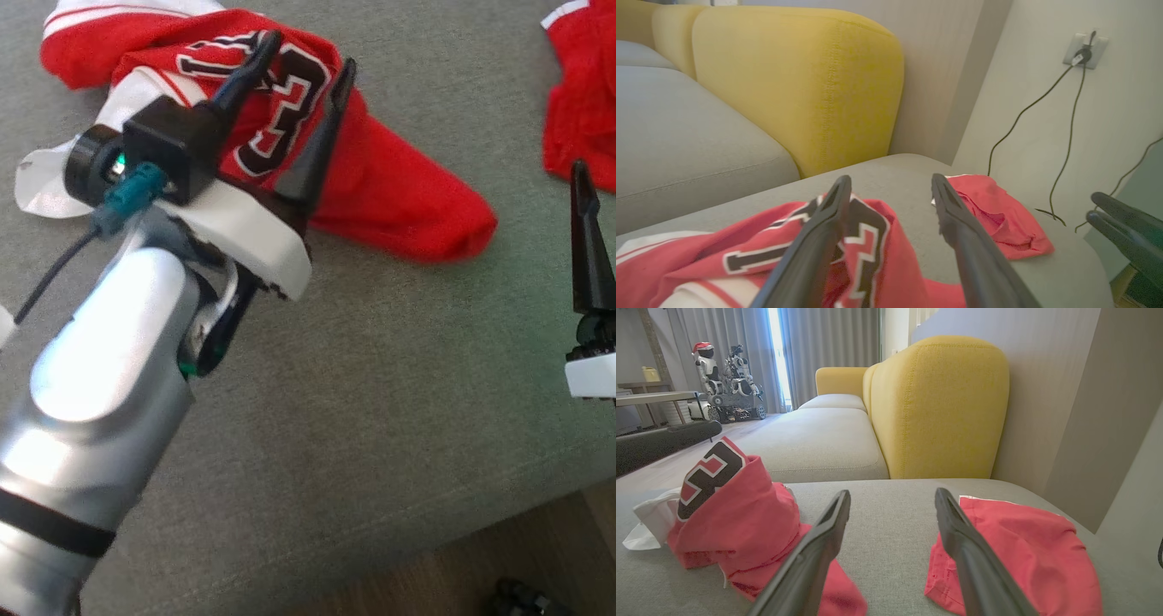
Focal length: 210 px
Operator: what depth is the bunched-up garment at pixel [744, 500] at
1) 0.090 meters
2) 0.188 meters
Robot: 2
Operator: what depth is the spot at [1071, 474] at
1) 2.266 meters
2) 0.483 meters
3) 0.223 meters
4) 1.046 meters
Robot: 2
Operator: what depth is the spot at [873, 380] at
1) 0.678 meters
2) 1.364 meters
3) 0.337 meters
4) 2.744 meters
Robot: 2
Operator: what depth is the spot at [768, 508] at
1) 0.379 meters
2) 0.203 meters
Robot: 2
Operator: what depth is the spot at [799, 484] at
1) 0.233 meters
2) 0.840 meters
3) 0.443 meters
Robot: 3
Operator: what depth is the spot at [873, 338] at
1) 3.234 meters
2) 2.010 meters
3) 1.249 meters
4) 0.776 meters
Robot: 1
